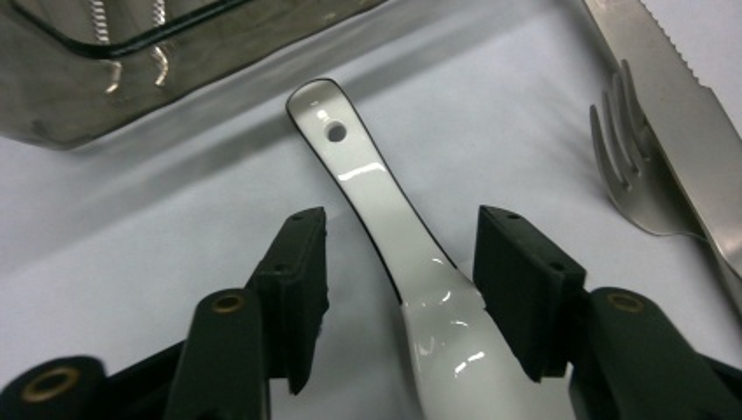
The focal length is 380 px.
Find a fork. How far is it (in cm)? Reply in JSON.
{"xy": [644, 189], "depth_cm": 12.0}
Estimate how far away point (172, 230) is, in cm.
11.0
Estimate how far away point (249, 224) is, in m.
0.112
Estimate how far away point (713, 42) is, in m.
0.128
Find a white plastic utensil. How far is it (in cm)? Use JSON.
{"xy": [473, 382], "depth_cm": 9.5}
